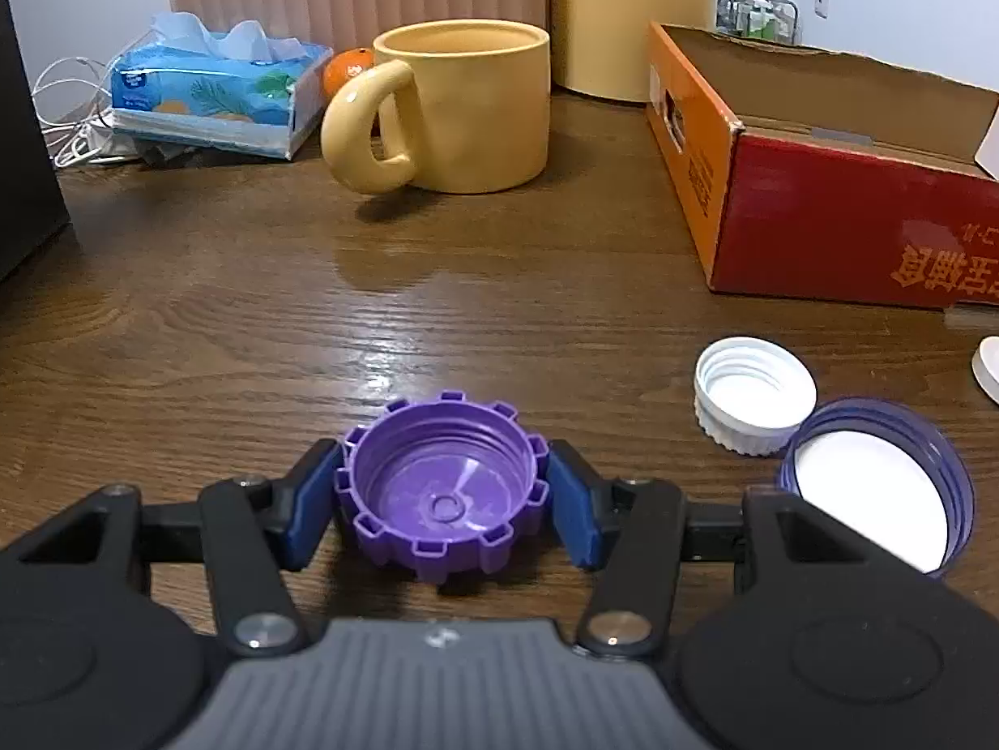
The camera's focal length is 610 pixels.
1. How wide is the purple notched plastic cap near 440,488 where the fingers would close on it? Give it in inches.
1.9 inches
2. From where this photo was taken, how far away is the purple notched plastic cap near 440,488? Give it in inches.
6.0 inches
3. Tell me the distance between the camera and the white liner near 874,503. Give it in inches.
5.7 inches
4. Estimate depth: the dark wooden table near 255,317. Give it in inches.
9.6 inches
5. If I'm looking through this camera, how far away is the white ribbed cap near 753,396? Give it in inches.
6.8 inches
